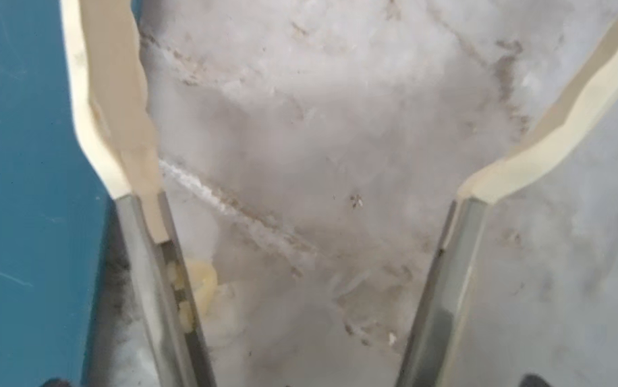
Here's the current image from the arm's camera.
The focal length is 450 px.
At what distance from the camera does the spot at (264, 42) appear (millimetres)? 168 millimetres, roughly.
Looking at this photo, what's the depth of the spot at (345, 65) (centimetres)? Roughly 16.6 centimetres.
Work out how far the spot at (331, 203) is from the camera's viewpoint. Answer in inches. Close to 6.2 inches.
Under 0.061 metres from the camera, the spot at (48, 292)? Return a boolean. False
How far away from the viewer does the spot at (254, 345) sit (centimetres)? It's roughly 15.0 centimetres from the lens.
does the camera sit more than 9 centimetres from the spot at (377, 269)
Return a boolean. True
